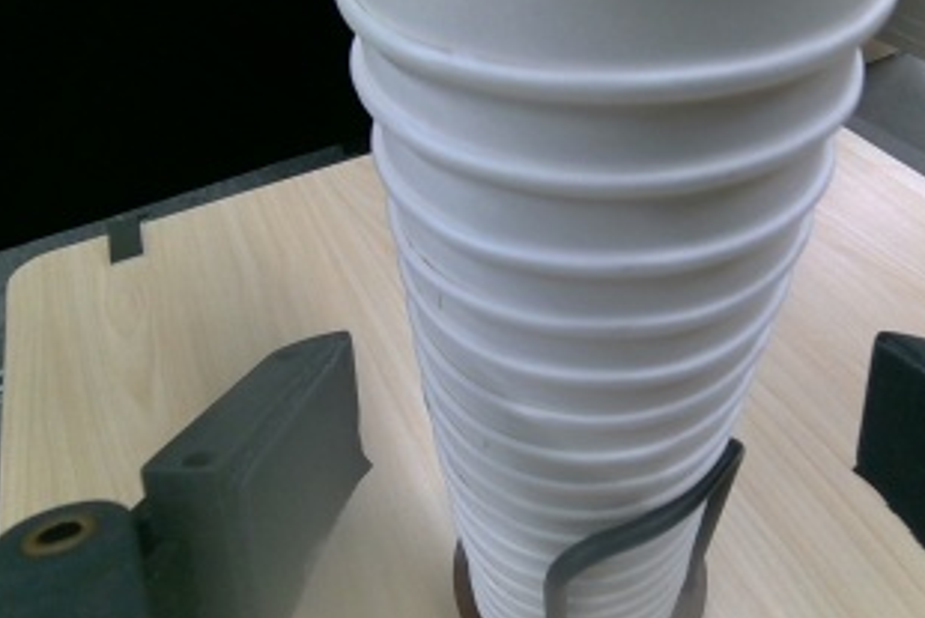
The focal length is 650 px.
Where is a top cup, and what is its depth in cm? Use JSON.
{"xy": [598, 34], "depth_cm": 7.7}
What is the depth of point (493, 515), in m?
0.18
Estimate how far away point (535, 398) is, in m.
0.13
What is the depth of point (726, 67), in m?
0.08
